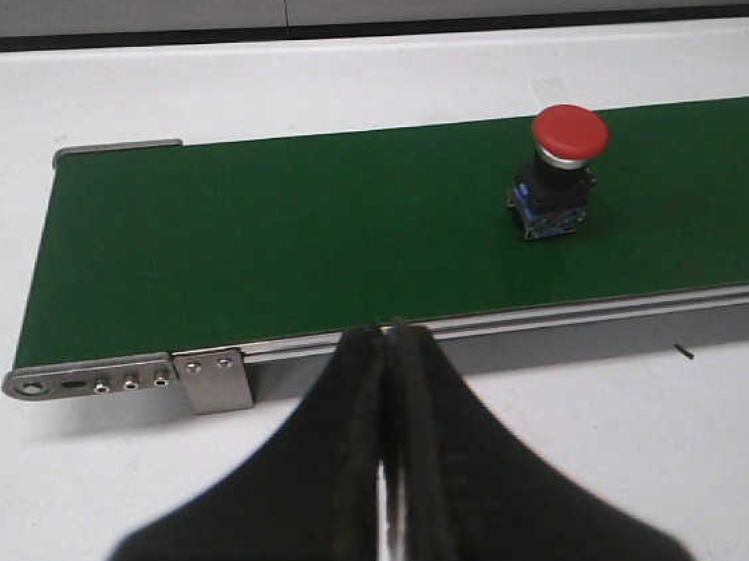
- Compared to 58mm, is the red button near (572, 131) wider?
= No.
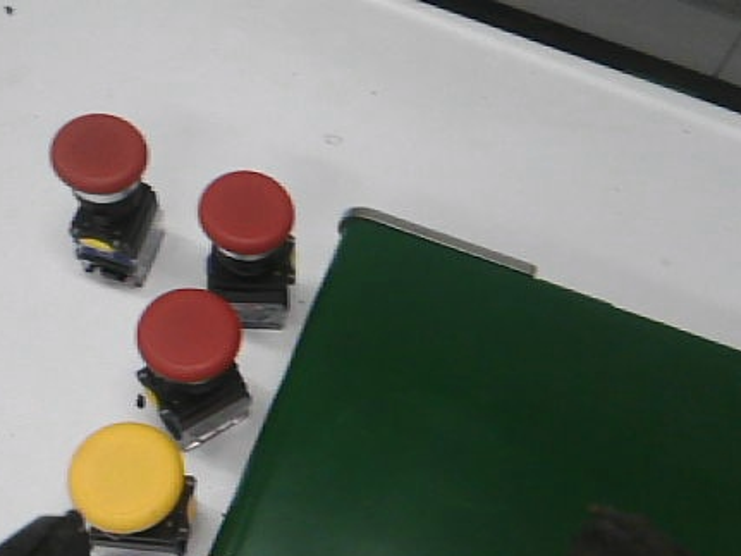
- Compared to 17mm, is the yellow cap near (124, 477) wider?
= Yes.
